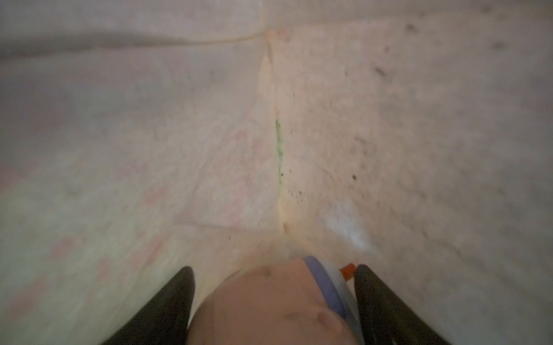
The point at (x=188, y=289) is how far from the camera? [centimeters] A rough figure will do.

It's roughly 9 cm from the lens.

The point at (x=181, y=266) is how far from the camera? [centimeters] A rough figure will do.

It's roughly 15 cm from the lens.

The point at (x=358, y=306) is how far from the camera? [centimeters] A rough figure will do.

It's roughly 9 cm from the lens.

The point at (x=149, y=321) is how far from the camera? [centimeters] A rough figure will do.

It's roughly 6 cm from the lens.

